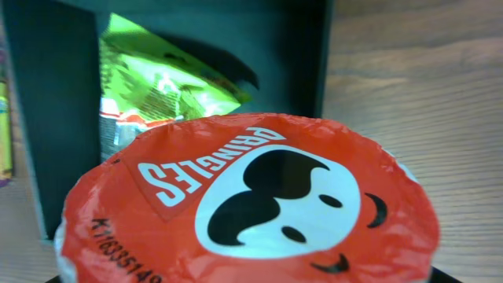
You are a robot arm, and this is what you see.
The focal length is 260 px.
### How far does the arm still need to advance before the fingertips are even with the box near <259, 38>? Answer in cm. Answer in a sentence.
Ignoring sideways offset, the box is ahead of the fingertips along the tool axis by 14.2 cm.

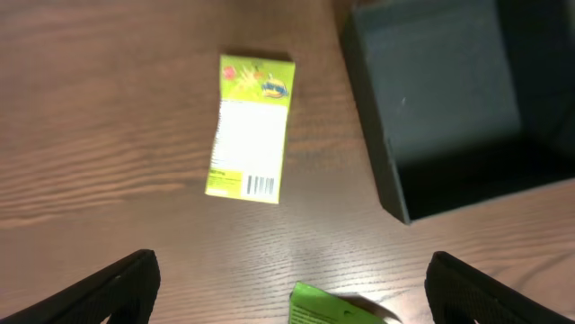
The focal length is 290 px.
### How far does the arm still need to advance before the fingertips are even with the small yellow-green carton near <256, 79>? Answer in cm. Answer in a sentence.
Ignoring sideways offset, the small yellow-green carton near <256, 79> is ahead of the fingertips along the tool axis by 24.1 cm.

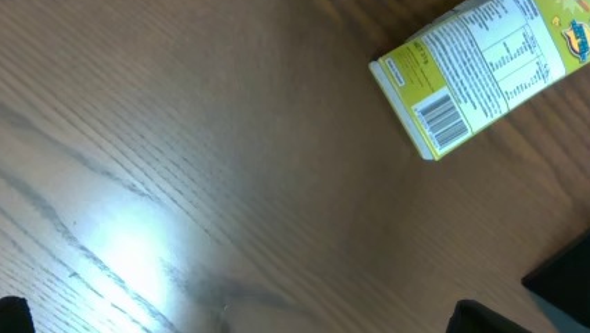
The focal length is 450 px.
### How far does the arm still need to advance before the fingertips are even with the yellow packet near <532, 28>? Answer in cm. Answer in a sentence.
Ignoring sideways offset, the yellow packet is ahead of the fingertips along the tool axis by 22.6 cm.

